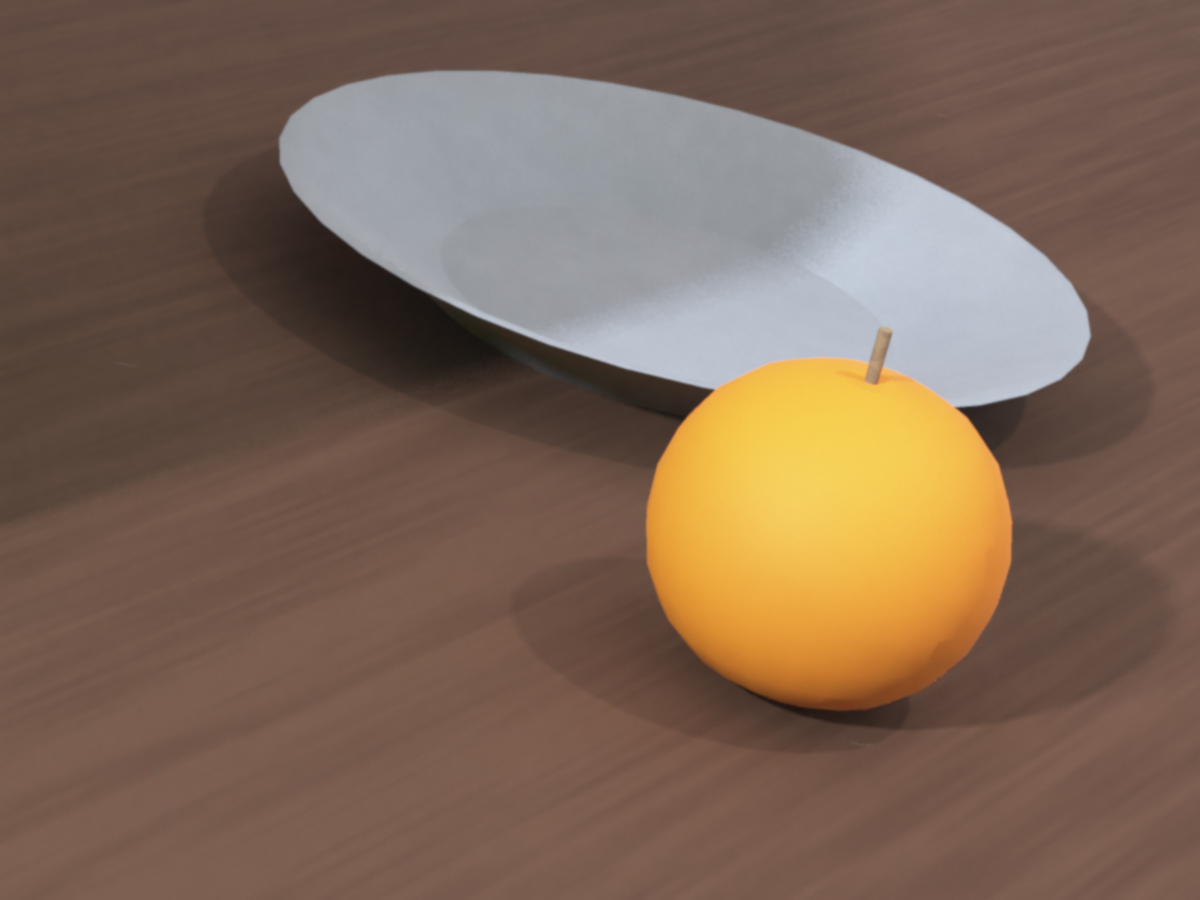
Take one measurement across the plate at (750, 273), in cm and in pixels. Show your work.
Real size ≈ 18.0 cm
Endpoints: (280, 156), (1082, 356)
Size in the image = √((1082 - 280)² + (356 - 156)²) = 827 px
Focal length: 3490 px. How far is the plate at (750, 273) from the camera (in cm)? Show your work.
Distance = focal length × real size / size in the image = 3490 × 18.0 / 827 = 76.0 cm
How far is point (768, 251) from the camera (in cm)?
82.8
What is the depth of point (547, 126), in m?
0.840
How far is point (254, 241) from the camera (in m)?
0.770
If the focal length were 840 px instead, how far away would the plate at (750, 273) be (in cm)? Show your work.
Distance = focal length × real size / size in the image = 840 × 18.0 / 827 = 18.3 cm
